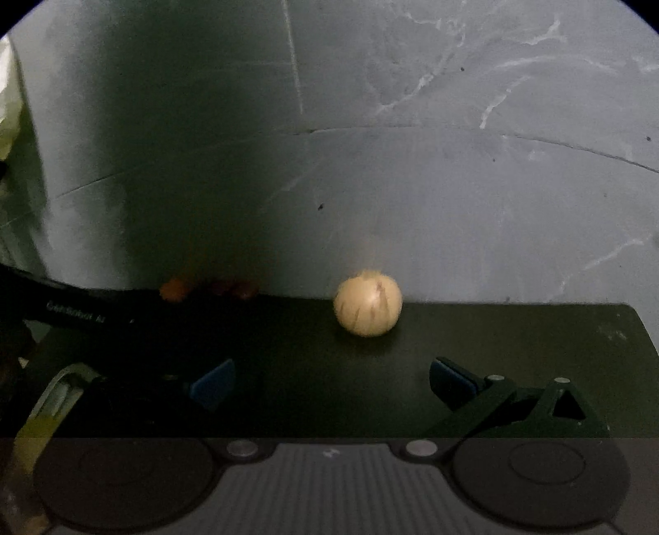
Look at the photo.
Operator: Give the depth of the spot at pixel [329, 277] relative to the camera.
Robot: 24.9 centimetres.
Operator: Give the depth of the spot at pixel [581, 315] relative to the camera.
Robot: 20.5 centimetres.
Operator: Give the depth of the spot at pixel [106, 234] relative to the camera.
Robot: 26.5 centimetres.
